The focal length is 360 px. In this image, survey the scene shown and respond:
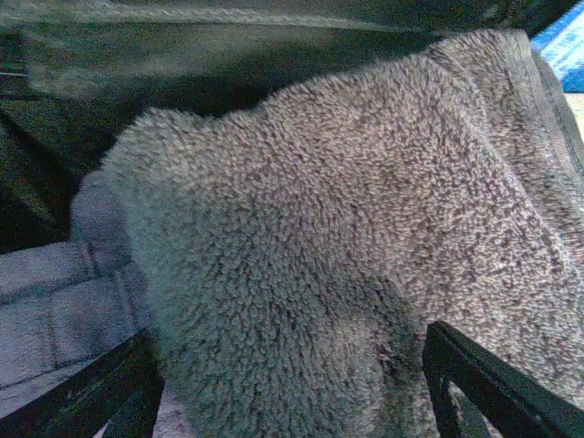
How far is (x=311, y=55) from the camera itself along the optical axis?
18.9 cm

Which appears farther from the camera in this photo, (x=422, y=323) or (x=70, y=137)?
(x=70, y=137)

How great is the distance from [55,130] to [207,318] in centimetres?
14.1

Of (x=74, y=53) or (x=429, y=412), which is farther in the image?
(x=74, y=53)

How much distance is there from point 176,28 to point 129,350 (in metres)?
0.150

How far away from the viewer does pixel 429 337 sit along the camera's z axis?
9.2 centimetres

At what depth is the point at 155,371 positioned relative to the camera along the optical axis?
0.288 feet

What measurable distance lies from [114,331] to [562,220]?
6.81 inches

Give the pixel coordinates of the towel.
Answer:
(347, 228)

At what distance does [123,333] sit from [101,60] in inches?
4.61

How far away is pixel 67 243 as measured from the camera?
0.459ft

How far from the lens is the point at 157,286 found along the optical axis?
9.0 centimetres

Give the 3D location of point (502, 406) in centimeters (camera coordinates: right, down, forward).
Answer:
(3.6, 3.2, 6.1)

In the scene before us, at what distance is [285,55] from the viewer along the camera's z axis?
18.4 cm

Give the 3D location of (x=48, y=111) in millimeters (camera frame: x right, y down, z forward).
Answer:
(-111, -49, 159)

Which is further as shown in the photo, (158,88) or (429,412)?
(158,88)

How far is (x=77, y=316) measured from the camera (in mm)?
122

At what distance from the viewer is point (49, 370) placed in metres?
0.113
